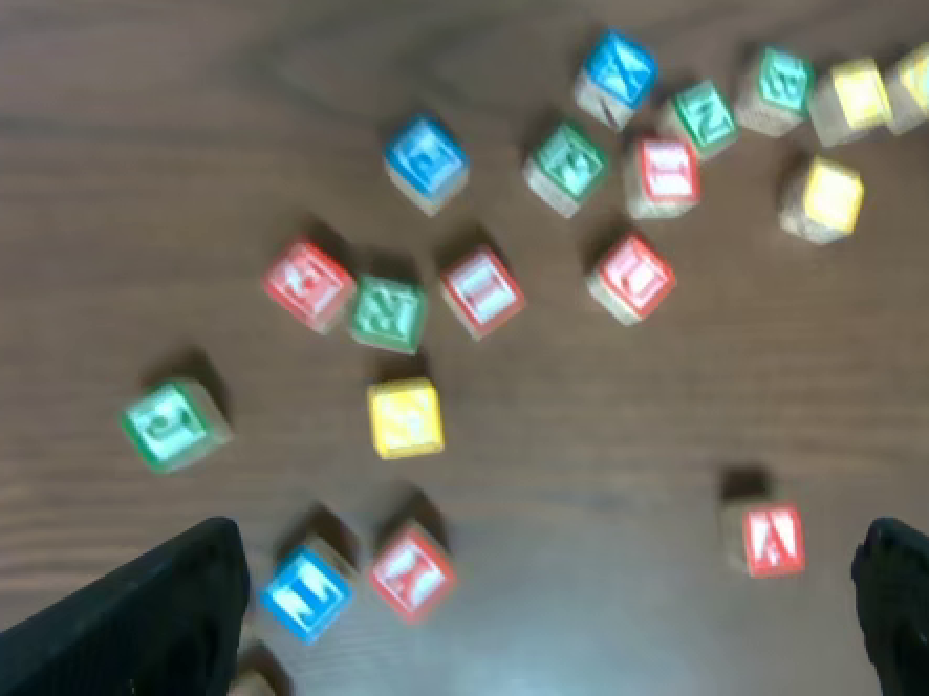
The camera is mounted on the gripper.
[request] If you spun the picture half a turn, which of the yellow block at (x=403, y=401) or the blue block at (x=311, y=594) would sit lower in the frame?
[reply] The yellow block.
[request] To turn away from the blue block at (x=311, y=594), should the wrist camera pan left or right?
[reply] Right.
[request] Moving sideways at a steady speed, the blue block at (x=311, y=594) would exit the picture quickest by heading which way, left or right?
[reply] Left.
